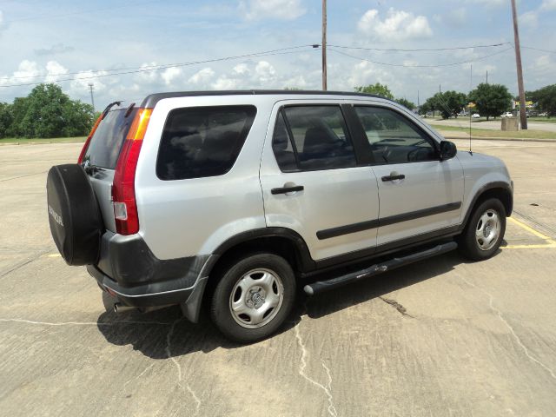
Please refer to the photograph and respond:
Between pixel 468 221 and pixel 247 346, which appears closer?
pixel 247 346

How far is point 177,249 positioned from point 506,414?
7.08 feet

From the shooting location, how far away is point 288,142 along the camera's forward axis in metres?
3.42

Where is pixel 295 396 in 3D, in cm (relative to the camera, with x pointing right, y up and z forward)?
(11, -115, 276)

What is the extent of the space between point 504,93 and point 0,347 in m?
83.1

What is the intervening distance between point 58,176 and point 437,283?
3.47 metres

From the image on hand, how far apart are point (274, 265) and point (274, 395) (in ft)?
3.06

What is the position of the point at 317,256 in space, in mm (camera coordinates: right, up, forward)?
(312, -381, 3576)

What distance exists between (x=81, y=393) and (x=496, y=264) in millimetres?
4170

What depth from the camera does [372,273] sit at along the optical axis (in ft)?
12.6

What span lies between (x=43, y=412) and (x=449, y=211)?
3.68m

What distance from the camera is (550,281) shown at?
4.36 metres

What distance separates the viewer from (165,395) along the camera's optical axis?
2.80 m

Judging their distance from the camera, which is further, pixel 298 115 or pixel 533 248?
pixel 533 248

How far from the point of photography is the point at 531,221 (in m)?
6.65

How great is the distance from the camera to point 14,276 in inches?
200

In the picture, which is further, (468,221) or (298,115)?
(468,221)

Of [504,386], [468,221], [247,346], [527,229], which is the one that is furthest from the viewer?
[527,229]

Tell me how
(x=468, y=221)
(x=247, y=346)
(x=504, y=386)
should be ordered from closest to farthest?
(x=504, y=386) < (x=247, y=346) < (x=468, y=221)

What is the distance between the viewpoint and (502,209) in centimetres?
496

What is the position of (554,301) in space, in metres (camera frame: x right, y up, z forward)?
(2.39, -0.81, 3.91)

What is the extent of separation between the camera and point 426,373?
2924 mm

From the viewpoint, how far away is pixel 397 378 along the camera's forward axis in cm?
289
